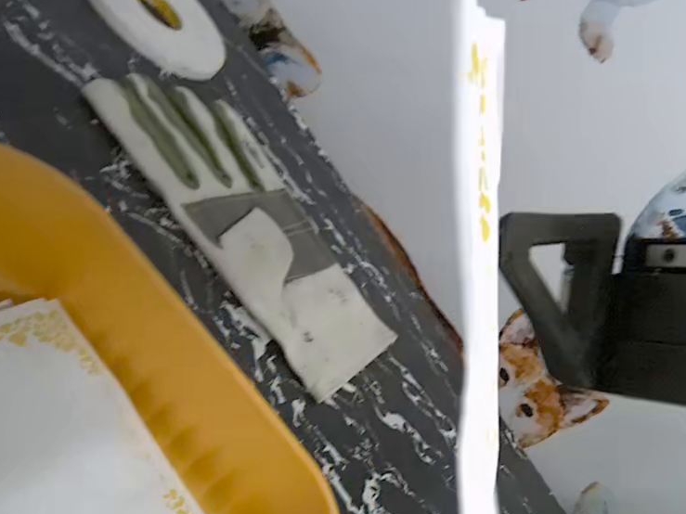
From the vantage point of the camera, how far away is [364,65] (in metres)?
0.72

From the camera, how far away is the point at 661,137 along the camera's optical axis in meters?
0.58

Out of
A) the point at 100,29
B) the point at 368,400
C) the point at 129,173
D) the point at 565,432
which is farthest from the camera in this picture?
the point at 565,432

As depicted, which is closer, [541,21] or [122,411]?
[122,411]

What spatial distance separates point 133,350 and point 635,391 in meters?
0.24

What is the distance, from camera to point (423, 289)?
72.4cm

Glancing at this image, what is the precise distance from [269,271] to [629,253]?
0.31 meters

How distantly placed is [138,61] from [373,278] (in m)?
0.24

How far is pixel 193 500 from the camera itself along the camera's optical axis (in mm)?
323

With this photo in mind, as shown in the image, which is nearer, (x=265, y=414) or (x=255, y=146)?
(x=265, y=414)

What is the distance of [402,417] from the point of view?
52.1 cm

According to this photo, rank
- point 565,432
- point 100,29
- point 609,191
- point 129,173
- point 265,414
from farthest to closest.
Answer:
point 565,432
point 609,191
point 100,29
point 129,173
point 265,414

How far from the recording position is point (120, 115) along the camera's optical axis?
1.596 feet

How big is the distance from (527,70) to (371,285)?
260 millimetres

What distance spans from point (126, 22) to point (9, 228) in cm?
28.2

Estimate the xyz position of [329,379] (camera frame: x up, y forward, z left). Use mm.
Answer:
(-87, 477, 7)

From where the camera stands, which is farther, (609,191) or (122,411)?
(609,191)

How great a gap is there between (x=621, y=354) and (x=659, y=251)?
0.04 metres

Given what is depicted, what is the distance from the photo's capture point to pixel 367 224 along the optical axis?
26.55 inches

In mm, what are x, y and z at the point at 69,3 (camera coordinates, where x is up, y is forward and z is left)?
(164, 542, 182)

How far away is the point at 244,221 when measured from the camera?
51.3 centimetres

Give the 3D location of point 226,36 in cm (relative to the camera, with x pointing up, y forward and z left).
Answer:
(19.5, 69.1, 10.0)

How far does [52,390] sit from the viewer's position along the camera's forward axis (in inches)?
12.19
